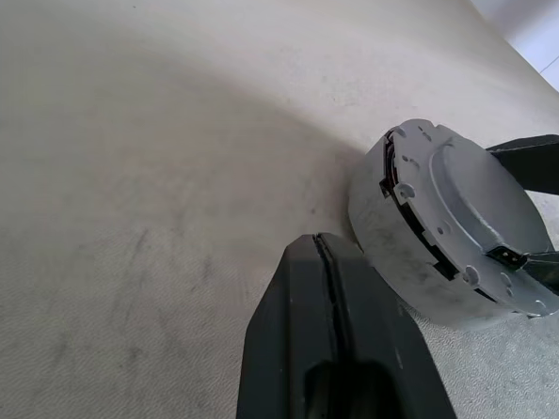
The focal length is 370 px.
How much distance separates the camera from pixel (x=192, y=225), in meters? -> 0.125 m, roughly.
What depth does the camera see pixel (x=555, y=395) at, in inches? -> Approximately 5.8 in.
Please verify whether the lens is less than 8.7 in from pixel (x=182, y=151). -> Yes.
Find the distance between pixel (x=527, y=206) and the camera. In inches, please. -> Its depth is about 6.4 in.
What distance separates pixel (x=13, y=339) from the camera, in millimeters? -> 86 mm, roughly.
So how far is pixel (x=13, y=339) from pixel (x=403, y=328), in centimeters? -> I'd say 8.9 cm.
